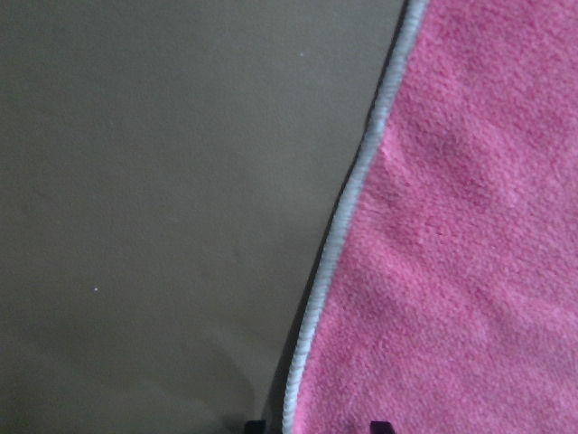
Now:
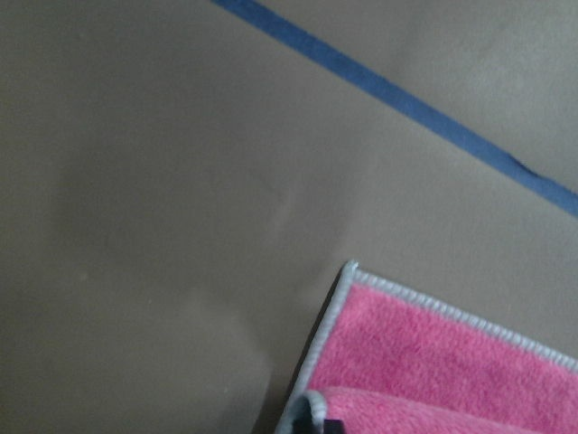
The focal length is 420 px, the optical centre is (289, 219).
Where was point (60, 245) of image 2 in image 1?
out of view
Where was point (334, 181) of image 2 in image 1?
out of view
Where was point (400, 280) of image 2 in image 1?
out of view
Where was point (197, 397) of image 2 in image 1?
[268, 68]
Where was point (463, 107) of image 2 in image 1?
out of view
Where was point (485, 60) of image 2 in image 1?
out of view
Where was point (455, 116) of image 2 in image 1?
out of view
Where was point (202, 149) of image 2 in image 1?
out of view
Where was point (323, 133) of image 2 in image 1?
out of view
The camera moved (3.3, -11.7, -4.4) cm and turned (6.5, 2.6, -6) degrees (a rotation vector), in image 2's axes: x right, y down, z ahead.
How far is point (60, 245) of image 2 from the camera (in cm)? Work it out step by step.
Same point in image 1: out of view, so can't triangulate
Depth ≈ 18.4 cm
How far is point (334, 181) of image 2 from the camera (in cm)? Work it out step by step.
Same point in image 1: out of view, so can't triangulate
Depth ≈ 19.6 cm
